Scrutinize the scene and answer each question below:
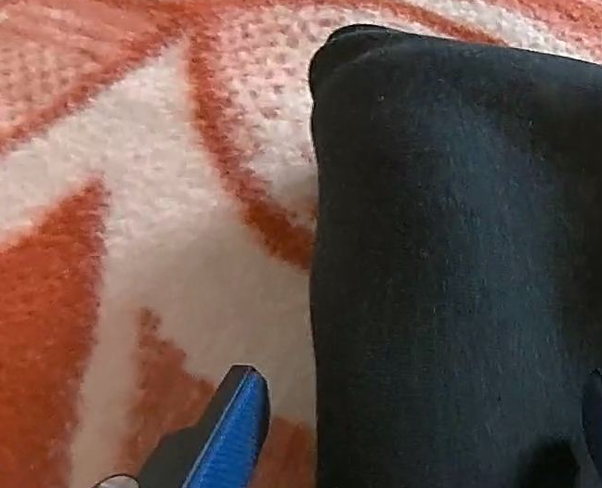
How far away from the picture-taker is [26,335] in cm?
17.3

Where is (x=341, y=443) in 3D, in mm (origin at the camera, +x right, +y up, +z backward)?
(7, -40, -109)

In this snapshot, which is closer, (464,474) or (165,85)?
(464,474)

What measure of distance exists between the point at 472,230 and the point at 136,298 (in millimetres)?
111

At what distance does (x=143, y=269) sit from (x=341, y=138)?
0.085 metres

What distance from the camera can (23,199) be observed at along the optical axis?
0.200m

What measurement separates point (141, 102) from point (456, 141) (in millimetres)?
142

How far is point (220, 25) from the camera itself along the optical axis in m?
0.246

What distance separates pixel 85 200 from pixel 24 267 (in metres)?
0.033

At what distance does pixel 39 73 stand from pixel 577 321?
23.6 centimetres

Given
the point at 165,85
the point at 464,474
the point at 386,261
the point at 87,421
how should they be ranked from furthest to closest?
the point at 165,85 > the point at 87,421 > the point at 386,261 > the point at 464,474

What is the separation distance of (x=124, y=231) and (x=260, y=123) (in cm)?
6.6

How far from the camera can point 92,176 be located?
0.205 m

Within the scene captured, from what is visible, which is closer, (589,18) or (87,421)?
(87,421)

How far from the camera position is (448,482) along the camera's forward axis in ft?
0.330

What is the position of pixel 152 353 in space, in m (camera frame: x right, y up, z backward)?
(-0.047, -0.034, -0.172)

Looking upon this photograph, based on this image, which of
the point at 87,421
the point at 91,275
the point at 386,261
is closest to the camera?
the point at 386,261

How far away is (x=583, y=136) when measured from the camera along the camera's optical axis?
0.435 ft

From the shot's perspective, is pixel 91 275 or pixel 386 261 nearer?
pixel 386 261

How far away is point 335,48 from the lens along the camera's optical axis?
16.3cm

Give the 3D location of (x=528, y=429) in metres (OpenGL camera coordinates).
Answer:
(0.046, -0.039, -0.108)

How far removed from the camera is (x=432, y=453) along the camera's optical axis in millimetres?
103

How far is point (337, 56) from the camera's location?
16.1 centimetres
